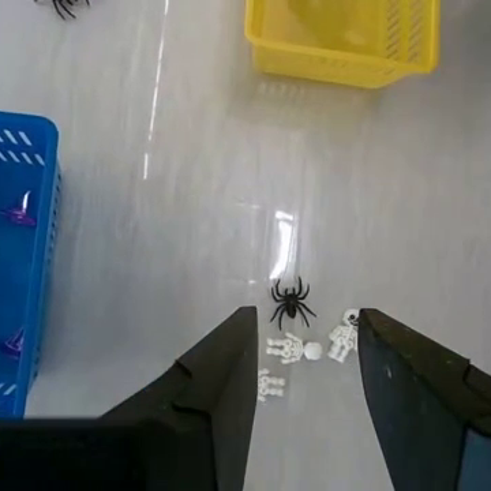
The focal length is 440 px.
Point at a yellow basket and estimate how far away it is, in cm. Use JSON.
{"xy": [358, 42], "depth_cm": 30.5}
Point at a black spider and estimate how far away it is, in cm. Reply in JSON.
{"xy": [291, 299], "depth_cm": 28.6}
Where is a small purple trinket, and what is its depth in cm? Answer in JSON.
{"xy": [15, 213], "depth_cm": 26.0}
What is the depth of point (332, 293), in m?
0.293
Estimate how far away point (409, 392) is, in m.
0.076
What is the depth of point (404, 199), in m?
0.307
